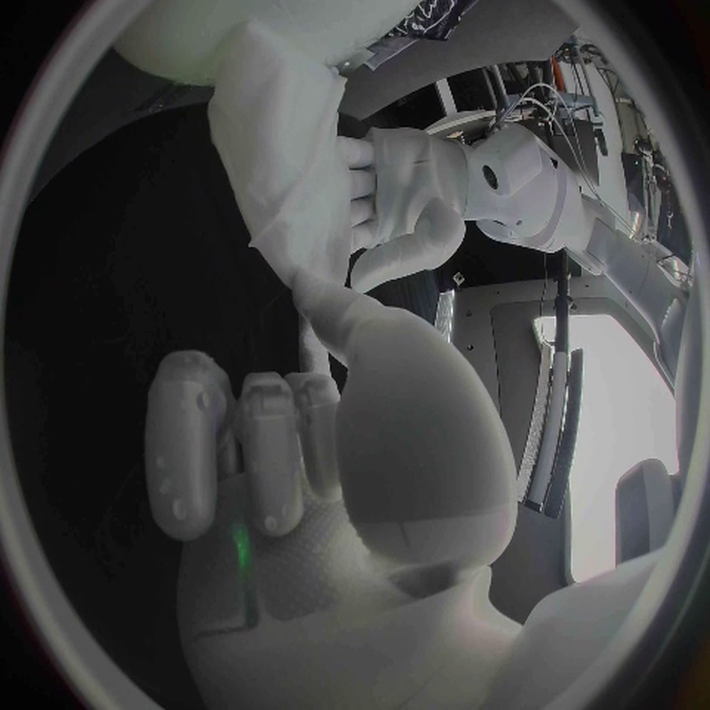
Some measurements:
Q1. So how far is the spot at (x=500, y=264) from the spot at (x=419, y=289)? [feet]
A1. 5.1 feet

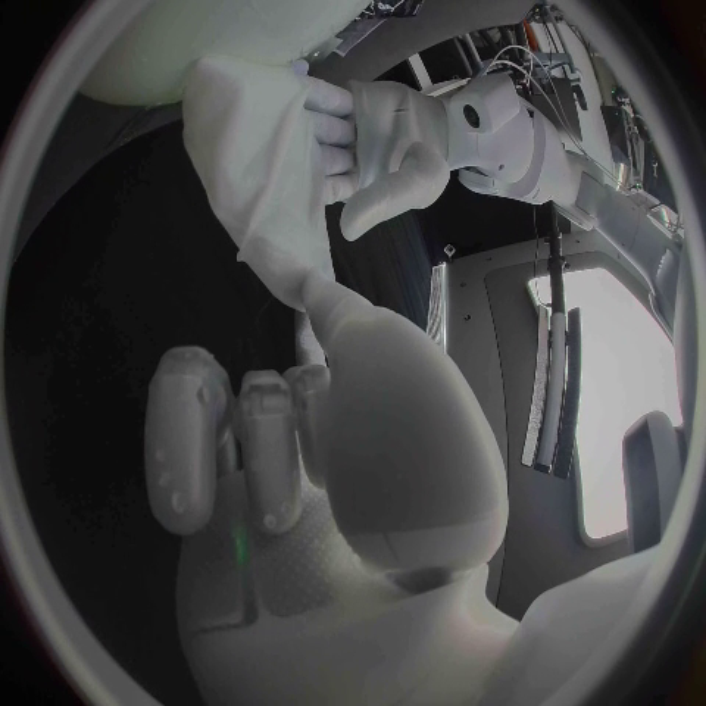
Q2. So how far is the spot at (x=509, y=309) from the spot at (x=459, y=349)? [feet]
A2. 2.3 feet

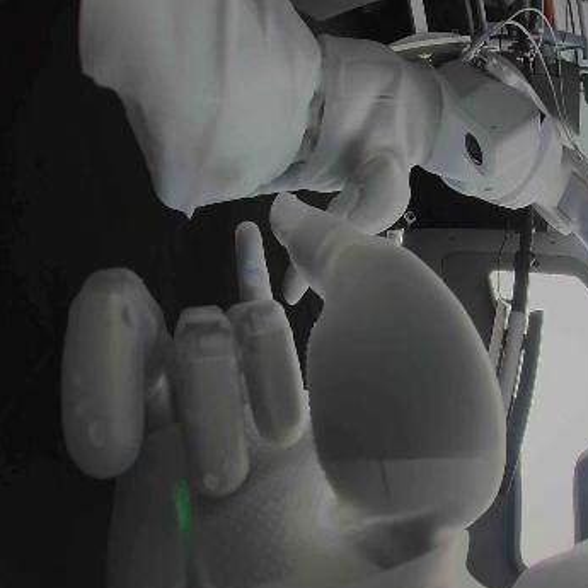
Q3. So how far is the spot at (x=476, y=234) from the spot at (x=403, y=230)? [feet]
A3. 3.3 feet

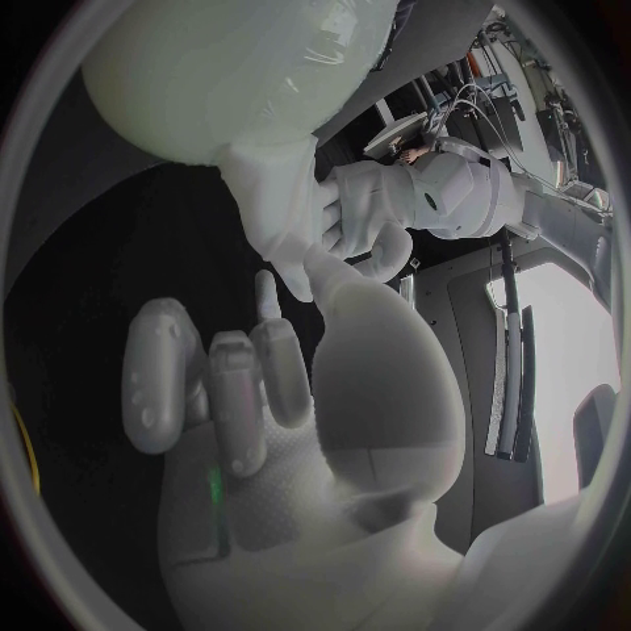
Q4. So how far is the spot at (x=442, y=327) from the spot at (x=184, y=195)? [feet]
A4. 8.1 feet

